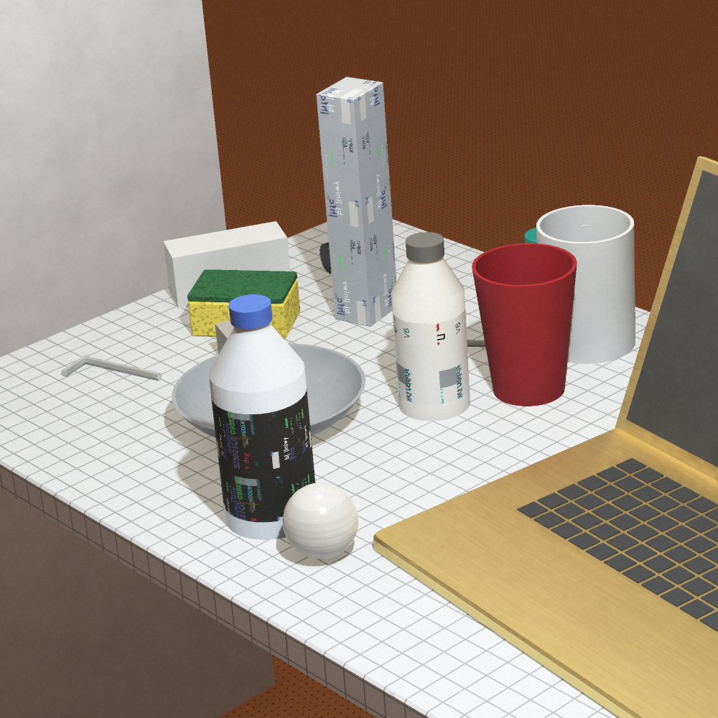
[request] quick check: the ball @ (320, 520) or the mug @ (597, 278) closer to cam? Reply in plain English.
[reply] The ball is closer.
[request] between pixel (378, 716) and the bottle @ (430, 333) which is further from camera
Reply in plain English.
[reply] That would be the bottle @ (430, 333).
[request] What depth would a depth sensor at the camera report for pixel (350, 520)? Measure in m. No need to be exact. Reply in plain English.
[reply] Roughly 1.5 metres.
